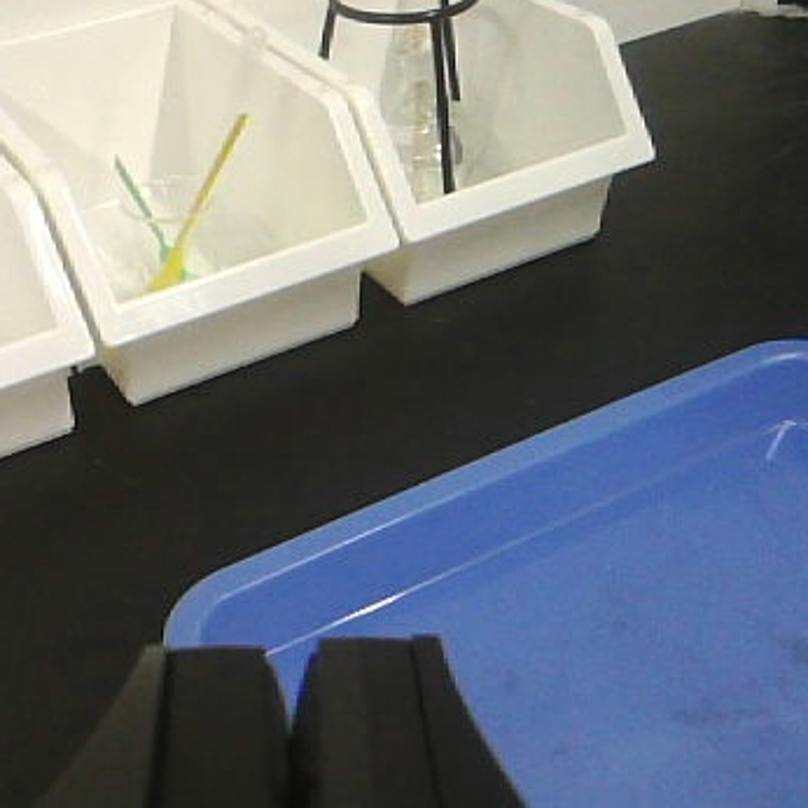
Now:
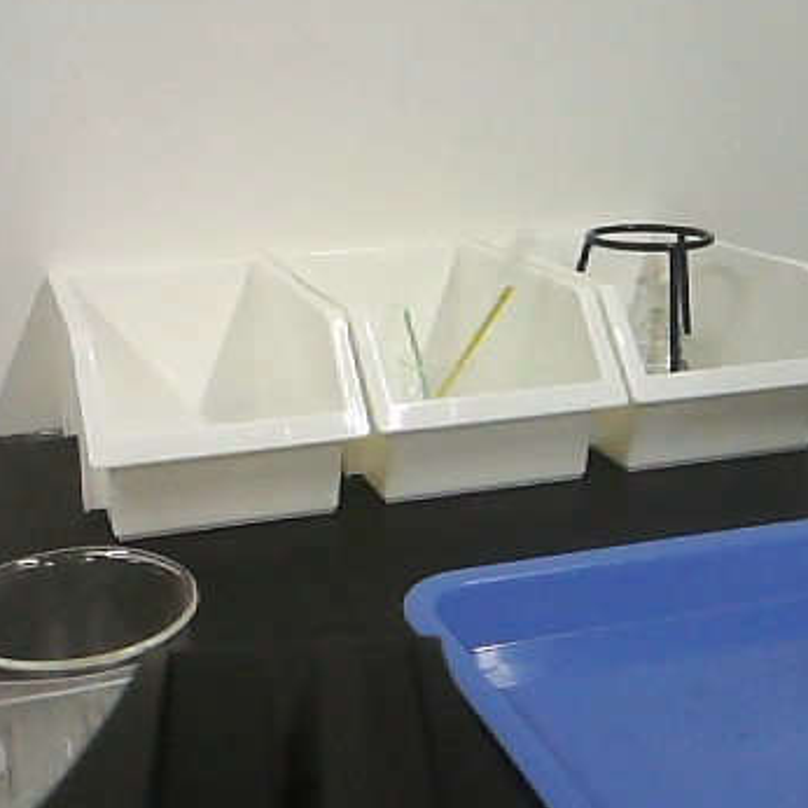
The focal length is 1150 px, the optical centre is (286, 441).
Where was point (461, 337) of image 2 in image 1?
[193, 132]
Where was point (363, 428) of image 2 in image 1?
[84, 347]
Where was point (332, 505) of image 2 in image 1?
[68, 425]
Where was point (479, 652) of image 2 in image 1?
hidden
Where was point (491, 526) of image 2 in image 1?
[257, 428]
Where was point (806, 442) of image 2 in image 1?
[594, 231]
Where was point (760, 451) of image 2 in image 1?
[544, 252]
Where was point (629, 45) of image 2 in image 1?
out of view
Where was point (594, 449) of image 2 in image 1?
[366, 278]
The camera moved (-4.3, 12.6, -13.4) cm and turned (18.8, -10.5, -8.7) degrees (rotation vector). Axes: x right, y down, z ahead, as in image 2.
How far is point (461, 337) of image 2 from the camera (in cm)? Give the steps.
In image 1: (193, 132)
Lens distortion: small
Without the rotation = (193, 132) rotated by (-18.8, 10.5, 8.7) degrees = (423, 521)
Shift in y = 521 − 337 = 184 px
Pixels from centre = 521 − 441 = 80 px
Depth = (focal length × move down − pixels from centre × move ahead) ÷ shift = (1150 × 12.6 − 80 × (-13.4)) ÷ 184 = (14490 − (-1072)) ÷ 184 = 15562 ÷ 184 = 84.6 cm
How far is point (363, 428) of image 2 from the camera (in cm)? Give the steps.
In image 1: (84, 347)
Lens distortion: small
Without the rotation = (84, 347) rotated by (-18.8, 10.5, 8.7) degrees = (283, 715)
Shift in y = 715 − 428 = 287 px
Pixels from centre = 715 − 441 = 274 px
Depth = (focal length × move down − pixels from centre × move ahead) ÷ shift = (1150 × 12.6 − 274 × (-13.4)) ÷ 287 = (14490 − (-3671.6)) ÷ 287 = 18161.6 ÷ 287 = 63.3 cm
